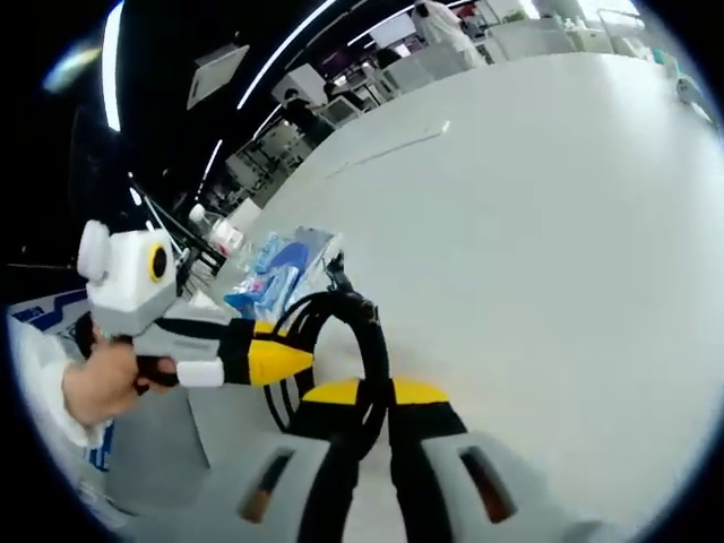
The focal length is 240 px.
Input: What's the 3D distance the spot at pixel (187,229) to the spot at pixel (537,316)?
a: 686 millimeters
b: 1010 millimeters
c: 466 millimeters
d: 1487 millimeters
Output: b
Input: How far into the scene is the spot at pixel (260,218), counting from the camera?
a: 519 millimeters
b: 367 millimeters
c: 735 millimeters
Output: c
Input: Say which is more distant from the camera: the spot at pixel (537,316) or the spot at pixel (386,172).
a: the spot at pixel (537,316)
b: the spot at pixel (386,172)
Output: b
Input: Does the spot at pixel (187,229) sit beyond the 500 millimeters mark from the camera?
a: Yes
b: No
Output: a
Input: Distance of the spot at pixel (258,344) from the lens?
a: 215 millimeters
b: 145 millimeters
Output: b
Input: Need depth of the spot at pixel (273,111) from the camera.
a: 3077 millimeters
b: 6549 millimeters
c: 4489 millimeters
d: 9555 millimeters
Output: c
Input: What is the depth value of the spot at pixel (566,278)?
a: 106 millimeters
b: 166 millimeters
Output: a
